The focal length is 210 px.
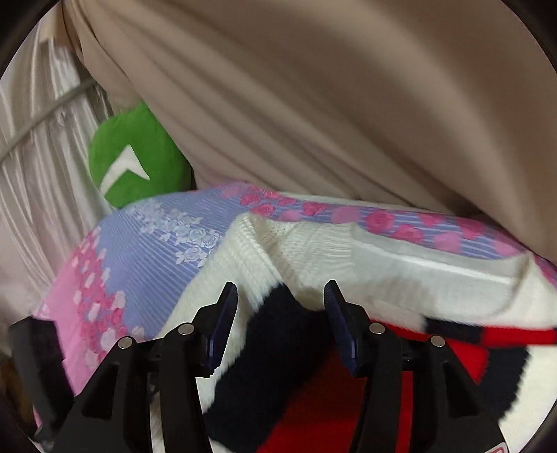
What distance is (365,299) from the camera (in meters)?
0.14

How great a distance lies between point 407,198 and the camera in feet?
0.59

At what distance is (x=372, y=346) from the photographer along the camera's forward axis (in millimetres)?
67

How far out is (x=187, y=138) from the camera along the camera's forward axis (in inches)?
10.54

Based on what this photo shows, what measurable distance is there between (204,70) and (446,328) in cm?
28.2

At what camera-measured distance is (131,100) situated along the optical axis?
290mm

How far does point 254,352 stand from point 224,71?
8.27 inches

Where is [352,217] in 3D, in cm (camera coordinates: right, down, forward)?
(7.6, -1.6, 21.5)

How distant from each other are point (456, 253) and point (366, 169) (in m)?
0.11

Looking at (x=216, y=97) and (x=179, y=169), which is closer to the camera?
(x=216, y=97)

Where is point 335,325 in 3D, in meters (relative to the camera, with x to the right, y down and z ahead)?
(0.026, 0.043, 0.092)

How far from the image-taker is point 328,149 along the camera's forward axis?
175 millimetres

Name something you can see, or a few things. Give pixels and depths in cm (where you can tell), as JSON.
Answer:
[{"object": "green cushion", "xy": [136, 163], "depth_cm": 35.9}, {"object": "sheet", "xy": [150, 251]}, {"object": "sweater", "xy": [400, 275], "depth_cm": 14.0}]

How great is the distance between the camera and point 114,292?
0.21 meters

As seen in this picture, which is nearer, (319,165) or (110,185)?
(319,165)

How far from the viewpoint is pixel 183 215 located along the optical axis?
0.928 ft

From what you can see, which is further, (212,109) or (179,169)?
(179,169)

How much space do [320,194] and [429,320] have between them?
7.03 inches
